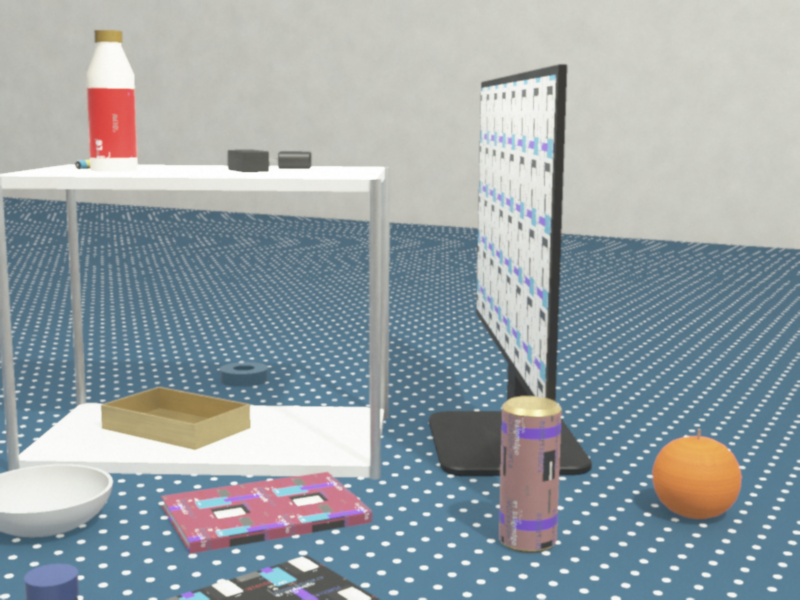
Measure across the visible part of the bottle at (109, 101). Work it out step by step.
Physical span ≈ 5.1 cm
Edges: (87, 102), (134, 100)
Span in the image = √((134 − 87)² + (102 − 100)²) = 47 px
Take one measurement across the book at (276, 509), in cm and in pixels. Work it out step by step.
Physical span ≈ 18.1 cm
Edges: (173, 525), (356, 497)
Span in the image = √((356 − 173)² + (525 − 497)²) = 185 px
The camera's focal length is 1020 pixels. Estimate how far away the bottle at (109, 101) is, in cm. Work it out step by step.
Distance from the camera = focal length × physical span / span in the image = 1020 × 5.1 / 47 = 110.7 cm
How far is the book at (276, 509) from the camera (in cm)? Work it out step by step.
Distance from the camera = focal length × physical span / span in the image = 1020 × 18.1 / 185 = 99.8 cm
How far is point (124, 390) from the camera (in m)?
1.46
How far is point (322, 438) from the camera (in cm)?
120.6
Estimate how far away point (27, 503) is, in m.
1.01
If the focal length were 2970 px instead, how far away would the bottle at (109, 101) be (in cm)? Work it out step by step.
Distance from the camera = focal length × physical span / span in the image = 2970 × 5.1 / 47 = 322.3 cm
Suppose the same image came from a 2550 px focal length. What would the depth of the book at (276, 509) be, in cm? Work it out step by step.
Distance from the camera = focal length × physical span / span in the image = 2550 × 18.1 / 185 = 249.5 cm
